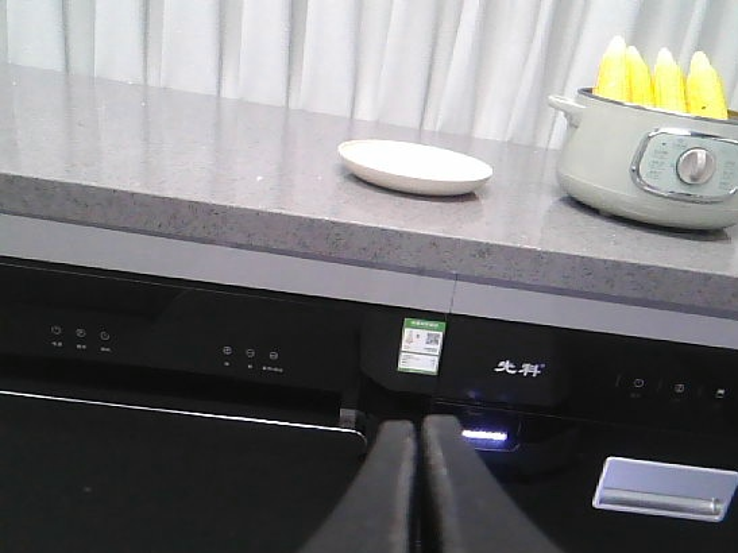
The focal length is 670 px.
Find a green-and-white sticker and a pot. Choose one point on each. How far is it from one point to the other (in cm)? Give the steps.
Green-and-white sticker: at (421, 333), depth ≈ 71.4 cm
Pot: at (649, 165), depth ≈ 74.4 cm
Gap across the image ≈ 31.3 cm
Depth gap = 74.4 - 71.4 = 3.0 cm
Distance = √(gap across the image² + depth gap²) = √(31.3² + 3.0²) = 31.4 cm
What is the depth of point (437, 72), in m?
1.219
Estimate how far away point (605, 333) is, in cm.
71.6
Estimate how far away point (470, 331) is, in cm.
71.5
